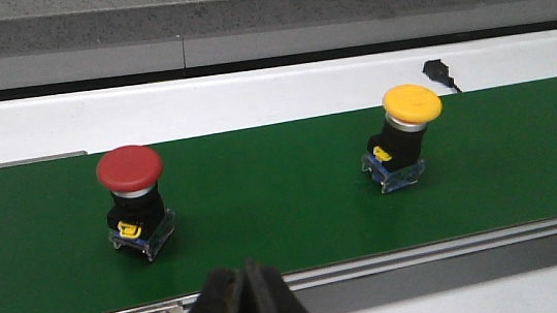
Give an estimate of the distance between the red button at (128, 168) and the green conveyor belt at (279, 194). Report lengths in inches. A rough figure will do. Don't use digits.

five inches

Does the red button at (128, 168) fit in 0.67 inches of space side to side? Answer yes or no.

no

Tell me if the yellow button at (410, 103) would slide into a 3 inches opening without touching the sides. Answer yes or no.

yes

